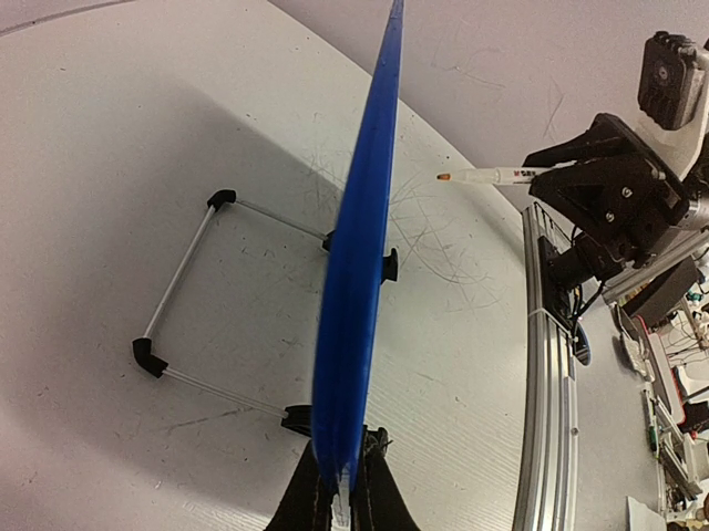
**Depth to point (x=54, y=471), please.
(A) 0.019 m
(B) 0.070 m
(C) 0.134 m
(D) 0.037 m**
(C)

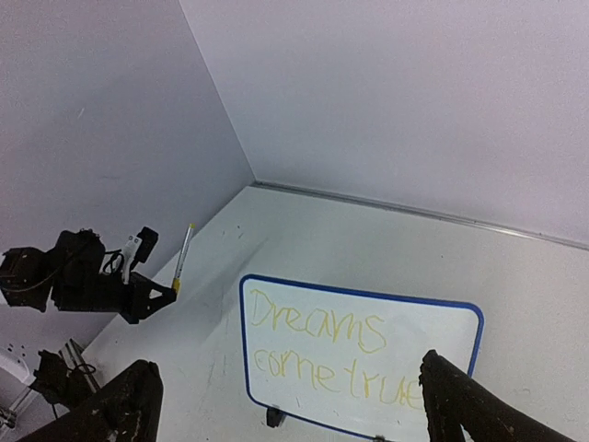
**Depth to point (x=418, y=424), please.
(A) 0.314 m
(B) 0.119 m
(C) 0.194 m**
(A)

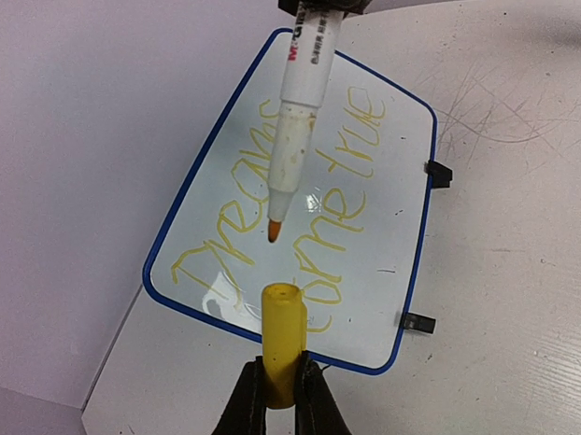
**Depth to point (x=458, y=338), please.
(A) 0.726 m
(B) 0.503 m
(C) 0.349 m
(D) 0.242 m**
(D)

